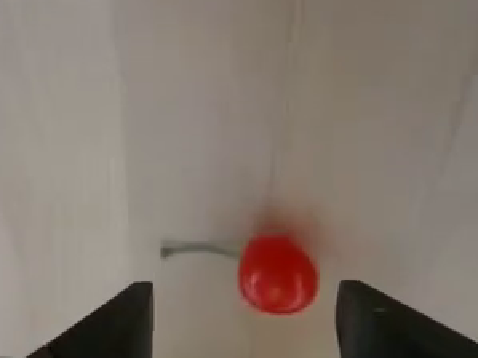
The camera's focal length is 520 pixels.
**How far does the camera sit from the red cherry in cm?**
15.4

**how wide would u say the red cherry is
I need it in cm.**
2.4

